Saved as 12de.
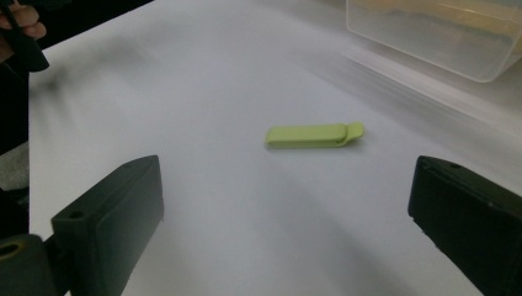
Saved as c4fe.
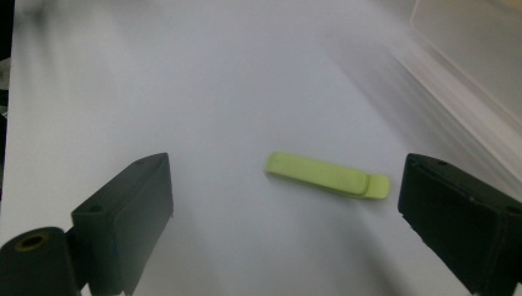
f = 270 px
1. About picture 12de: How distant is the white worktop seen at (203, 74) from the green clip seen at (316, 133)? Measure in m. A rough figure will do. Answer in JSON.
{"answer_m": 0.15}
